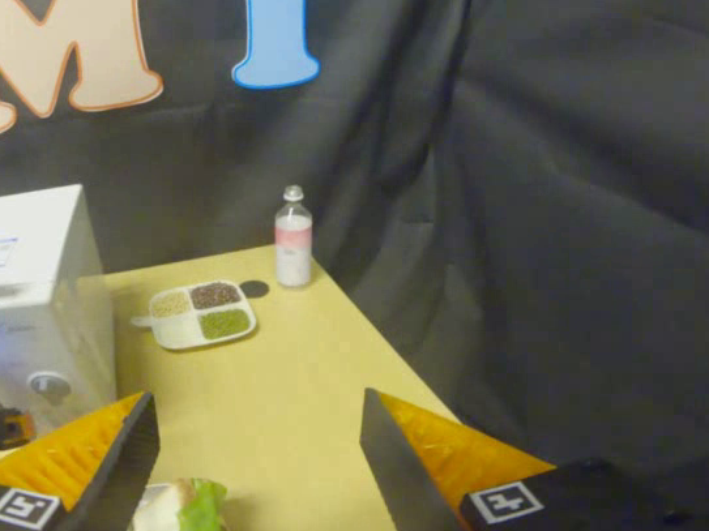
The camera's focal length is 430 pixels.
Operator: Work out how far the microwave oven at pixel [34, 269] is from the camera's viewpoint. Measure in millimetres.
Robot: 300 millimetres or so.
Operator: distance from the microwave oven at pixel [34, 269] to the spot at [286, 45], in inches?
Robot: Around 21.9 inches, point to point.
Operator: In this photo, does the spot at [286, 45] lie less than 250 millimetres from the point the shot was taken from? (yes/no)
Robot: No
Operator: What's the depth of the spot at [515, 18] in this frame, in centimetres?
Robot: That's 62.3 centimetres.
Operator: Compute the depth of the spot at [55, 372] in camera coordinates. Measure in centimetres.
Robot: It's 30.7 centimetres away.
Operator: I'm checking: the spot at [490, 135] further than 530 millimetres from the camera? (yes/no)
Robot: Yes
